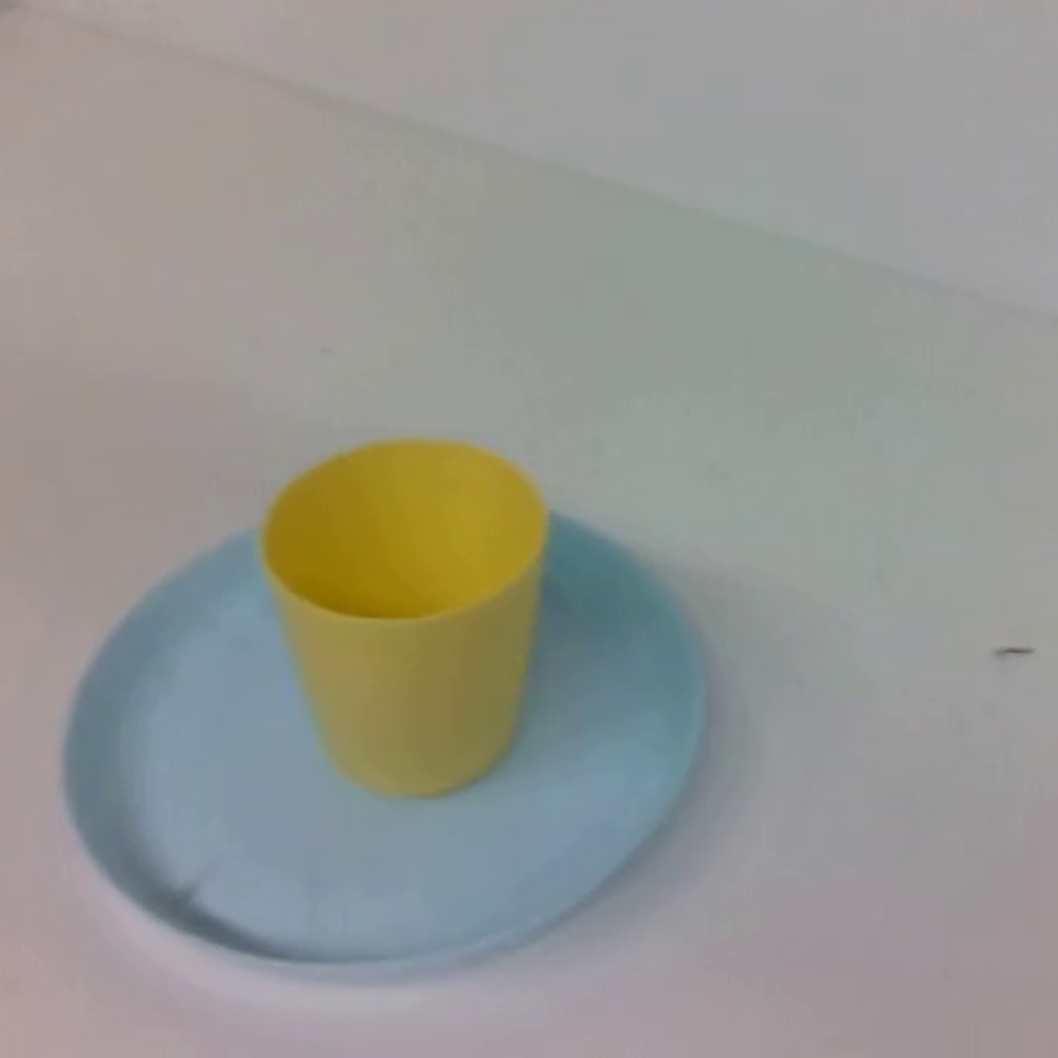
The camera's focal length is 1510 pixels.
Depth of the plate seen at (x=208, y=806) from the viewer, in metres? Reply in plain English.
The plate seen at (x=208, y=806) has a depth from the camera of 0.43 metres.
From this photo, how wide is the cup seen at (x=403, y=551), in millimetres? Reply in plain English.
To grasp the cup seen at (x=403, y=551), the gripper must open about 67 millimetres.
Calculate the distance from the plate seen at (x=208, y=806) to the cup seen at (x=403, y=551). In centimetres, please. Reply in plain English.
A straight line from the plate seen at (x=208, y=806) to the cup seen at (x=403, y=551) would be 9 centimetres long.
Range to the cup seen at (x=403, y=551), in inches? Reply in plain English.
From where the picture was taken, the cup seen at (x=403, y=551) is about 18 inches away.
